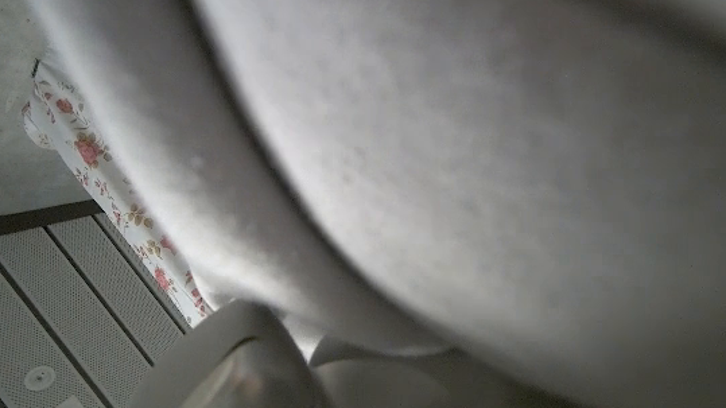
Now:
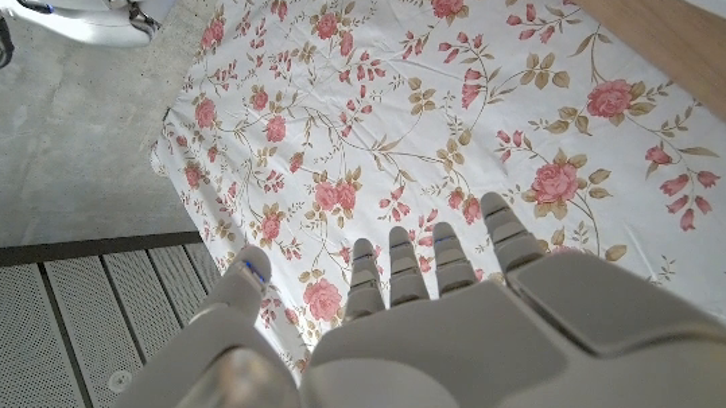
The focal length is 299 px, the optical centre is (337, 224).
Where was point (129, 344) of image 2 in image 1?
[43, 336]
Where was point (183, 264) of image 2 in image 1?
[98, 240]
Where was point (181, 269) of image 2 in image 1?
[97, 248]
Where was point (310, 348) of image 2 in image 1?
hidden
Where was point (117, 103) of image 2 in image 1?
out of view
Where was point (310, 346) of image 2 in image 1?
hidden
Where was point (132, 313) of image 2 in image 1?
[40, 301]
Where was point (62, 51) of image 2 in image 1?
out of view
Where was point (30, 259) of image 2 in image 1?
out of view
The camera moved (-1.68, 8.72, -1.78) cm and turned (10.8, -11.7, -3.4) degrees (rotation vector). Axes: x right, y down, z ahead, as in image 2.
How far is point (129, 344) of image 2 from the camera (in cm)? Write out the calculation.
In image 1: (43, 336)
Lens distortion: small, but non-square pixels can throw off triangulation
Estimated depth ~ 120.5 cm
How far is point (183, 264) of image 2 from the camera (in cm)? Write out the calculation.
In image 1: (98, 240)
Lens distortion: small
Corrected for the turn = (98, 240) rotated by (-10.8, 11.7, 3.4) degrees = (179, 281)
Disparity in y = 281 - 264 = 17 px
Pixels from centre = 281 - 224 = 57 px
Depth = (focal length * move down - pixels from centre * move ahead) / disparity = (299 * 8.72 - 57 * (-1.78)) / 17 = (2607.28 - (-101.46)) / 17 = 2708.74 / 17 = 159.3 cm
